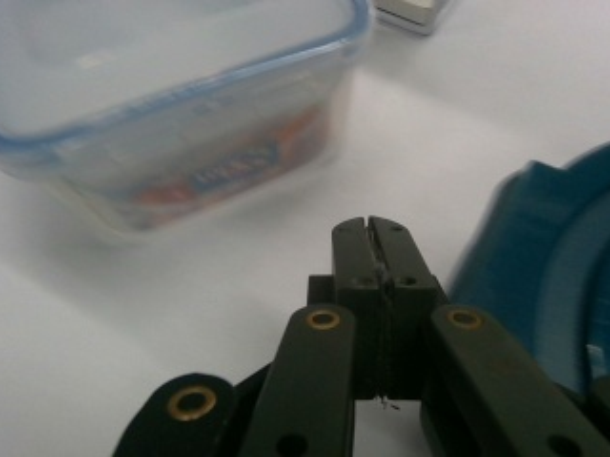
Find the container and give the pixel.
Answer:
(147, 105)

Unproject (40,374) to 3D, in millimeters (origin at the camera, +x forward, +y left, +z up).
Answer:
(151, 93, -52)

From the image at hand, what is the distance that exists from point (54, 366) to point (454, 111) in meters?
0.201

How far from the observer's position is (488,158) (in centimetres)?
18.7

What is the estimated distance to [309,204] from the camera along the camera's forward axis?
17.9 cm

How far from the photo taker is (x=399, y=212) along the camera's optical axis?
0.175 m

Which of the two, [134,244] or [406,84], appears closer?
[134,244]

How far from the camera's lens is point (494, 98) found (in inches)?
8.04

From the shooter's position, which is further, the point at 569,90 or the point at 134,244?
the point at 569,90

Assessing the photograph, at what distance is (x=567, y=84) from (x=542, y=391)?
8.29 inches

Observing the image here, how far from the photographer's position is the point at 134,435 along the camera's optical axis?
0.051 m

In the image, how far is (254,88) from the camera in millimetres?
123

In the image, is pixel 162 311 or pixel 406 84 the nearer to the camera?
pixel 162 311

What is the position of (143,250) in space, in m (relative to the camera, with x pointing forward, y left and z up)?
(0.173, 0.065, -0.009)

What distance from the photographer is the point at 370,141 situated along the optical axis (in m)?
0.194

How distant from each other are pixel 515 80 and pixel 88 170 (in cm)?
20.2

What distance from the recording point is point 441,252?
0.543 ft

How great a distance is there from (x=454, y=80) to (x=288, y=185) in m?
0.106
